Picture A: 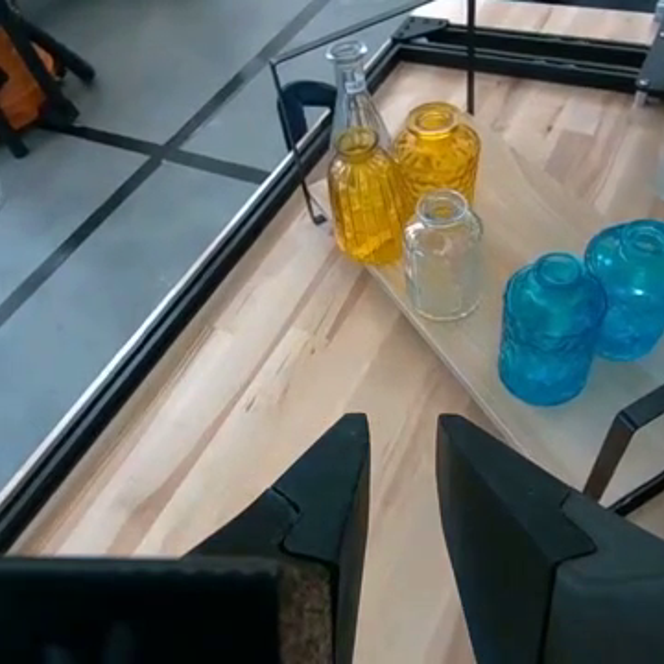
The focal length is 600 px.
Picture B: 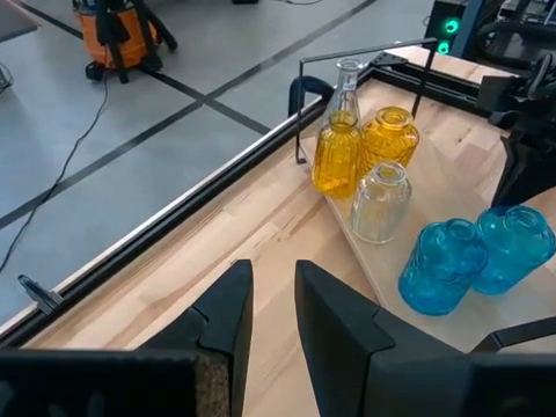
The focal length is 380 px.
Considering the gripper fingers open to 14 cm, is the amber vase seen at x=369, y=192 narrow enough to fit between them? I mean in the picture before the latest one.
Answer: Yes.
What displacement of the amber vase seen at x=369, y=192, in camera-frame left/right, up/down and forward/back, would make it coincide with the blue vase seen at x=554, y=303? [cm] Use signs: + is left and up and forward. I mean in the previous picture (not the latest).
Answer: (-10.6, -9.5, -12.3)
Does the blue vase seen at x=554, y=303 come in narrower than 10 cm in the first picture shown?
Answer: Yes.
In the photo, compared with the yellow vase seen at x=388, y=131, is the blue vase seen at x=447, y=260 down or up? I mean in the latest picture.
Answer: down
